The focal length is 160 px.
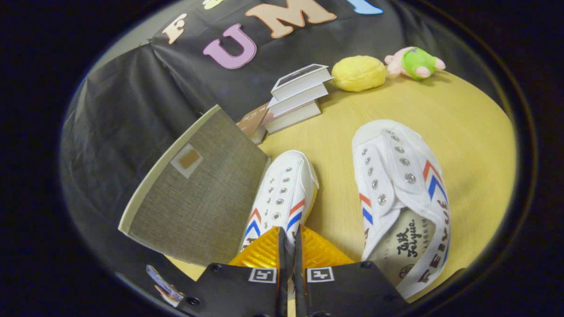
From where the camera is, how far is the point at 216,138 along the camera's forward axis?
24.7 centimetres

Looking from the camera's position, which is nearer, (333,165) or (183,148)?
(183,148)

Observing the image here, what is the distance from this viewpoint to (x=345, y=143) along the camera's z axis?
263mm

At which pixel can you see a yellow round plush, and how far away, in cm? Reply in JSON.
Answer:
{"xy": [358, 74], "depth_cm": 31.2}

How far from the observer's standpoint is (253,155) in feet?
1.06

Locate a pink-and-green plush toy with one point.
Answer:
[414,63]

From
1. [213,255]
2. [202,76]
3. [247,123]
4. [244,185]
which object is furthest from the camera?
[202,76]

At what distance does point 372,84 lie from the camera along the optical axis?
0.32 meters

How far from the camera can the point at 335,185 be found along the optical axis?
0.21m

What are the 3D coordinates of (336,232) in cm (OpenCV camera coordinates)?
(6.4, 10.1, 15.9)

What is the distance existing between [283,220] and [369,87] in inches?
17.05

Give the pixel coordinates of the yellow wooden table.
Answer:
(468, 131)

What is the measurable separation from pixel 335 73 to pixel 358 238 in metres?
0.45

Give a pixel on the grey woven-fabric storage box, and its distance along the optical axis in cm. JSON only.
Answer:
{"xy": [195, 193], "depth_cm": 18.7}

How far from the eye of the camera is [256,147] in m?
0.34

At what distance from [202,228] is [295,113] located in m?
0.37

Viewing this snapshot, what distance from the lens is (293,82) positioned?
370 millimetres

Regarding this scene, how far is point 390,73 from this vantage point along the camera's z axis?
0.30 meters

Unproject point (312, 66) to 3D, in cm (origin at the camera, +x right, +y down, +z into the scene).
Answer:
(10.3, -39.3, 47.5)

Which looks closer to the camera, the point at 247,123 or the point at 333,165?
the point at 333,165

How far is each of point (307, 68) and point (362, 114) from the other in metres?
0.34
